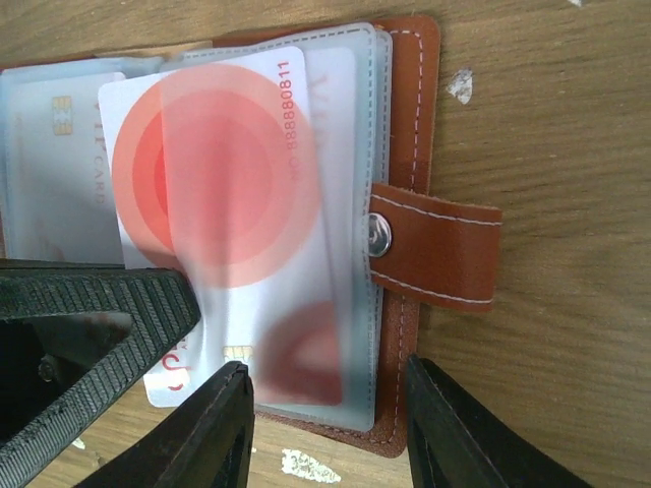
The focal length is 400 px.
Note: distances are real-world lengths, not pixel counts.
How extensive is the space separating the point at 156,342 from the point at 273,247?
0.037 meters

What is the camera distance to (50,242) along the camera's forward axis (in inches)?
5.15

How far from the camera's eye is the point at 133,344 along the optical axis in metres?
0.094

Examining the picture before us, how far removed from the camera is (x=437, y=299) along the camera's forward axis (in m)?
0.083

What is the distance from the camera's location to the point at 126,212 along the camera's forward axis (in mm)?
104

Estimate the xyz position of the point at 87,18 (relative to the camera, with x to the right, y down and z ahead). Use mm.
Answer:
(-76, -73, 126)

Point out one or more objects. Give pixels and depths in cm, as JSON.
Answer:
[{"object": "card holder", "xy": [412, 102], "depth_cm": 8.8}, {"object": "big red circle", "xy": [203, 173], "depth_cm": 9.7}]

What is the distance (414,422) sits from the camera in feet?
0.303

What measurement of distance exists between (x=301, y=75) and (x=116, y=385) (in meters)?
0.083

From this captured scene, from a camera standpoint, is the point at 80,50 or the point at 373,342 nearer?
the point at 373,342

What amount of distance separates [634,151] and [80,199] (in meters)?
0.143

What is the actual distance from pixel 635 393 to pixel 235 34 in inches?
4.99

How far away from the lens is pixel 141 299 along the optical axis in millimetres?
95

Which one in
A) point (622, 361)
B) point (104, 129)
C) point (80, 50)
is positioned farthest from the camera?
point (80, 50)

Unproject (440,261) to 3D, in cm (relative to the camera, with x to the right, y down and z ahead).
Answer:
(2.3, 0.3, 8.2)

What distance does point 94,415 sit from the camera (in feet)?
0.304

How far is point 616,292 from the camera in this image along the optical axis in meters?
0.080

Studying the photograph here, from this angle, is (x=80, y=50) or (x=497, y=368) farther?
(x=80, y=50)
